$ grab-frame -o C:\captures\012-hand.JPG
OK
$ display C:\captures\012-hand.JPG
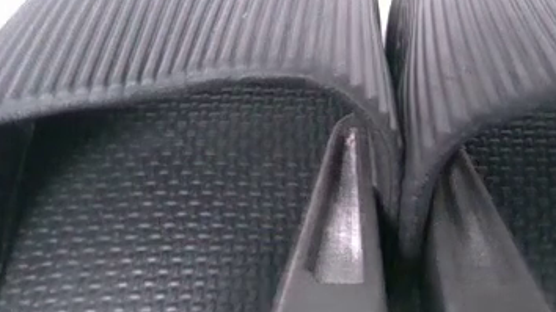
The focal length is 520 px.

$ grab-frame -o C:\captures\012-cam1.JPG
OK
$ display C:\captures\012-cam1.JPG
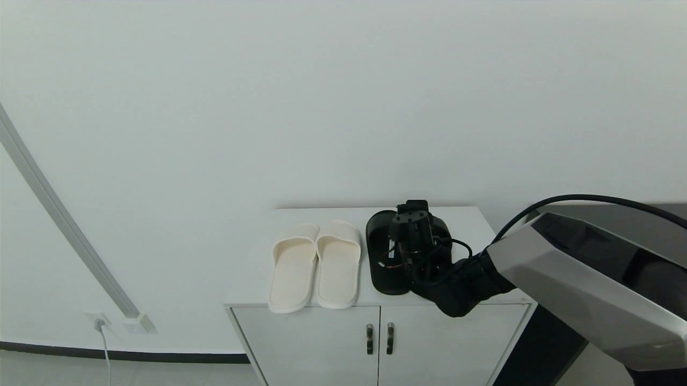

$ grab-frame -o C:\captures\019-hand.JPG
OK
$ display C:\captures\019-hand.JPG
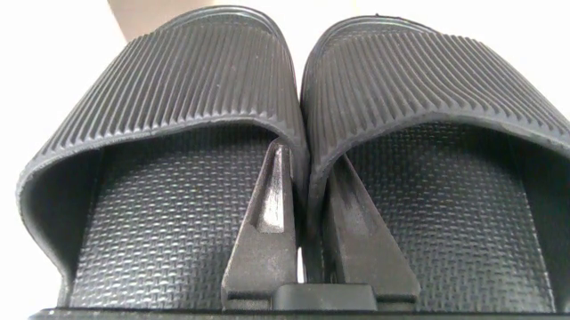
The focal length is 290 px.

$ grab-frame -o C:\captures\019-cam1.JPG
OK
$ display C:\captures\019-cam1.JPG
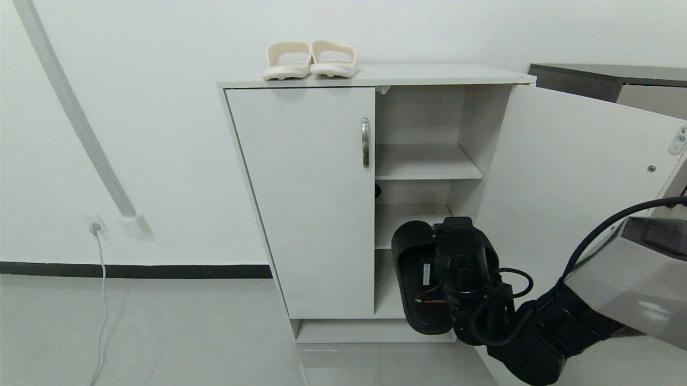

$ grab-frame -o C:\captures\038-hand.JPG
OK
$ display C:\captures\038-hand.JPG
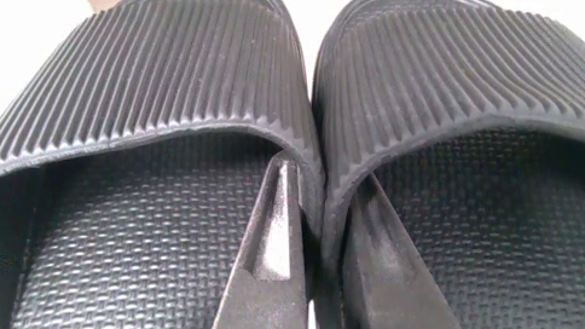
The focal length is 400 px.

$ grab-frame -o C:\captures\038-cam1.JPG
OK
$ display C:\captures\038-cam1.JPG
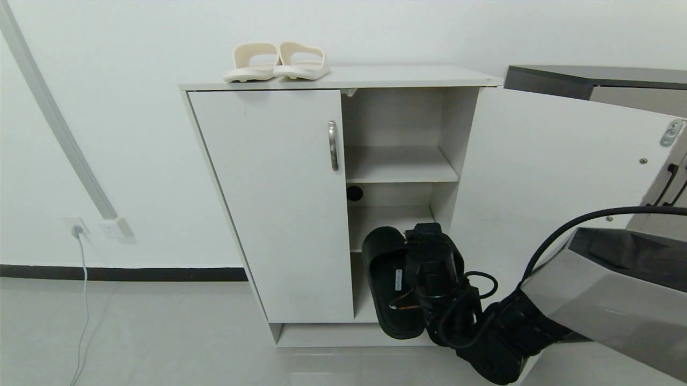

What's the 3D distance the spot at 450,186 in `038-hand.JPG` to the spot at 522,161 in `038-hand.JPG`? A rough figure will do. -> 29 millimetres
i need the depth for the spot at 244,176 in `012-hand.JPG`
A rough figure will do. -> 131 millimetres
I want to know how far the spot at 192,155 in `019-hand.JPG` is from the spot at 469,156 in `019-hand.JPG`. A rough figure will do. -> 132 millimetres
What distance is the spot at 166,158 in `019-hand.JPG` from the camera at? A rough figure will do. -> 132 millimetres
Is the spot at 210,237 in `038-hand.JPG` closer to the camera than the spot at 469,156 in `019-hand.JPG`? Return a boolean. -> True
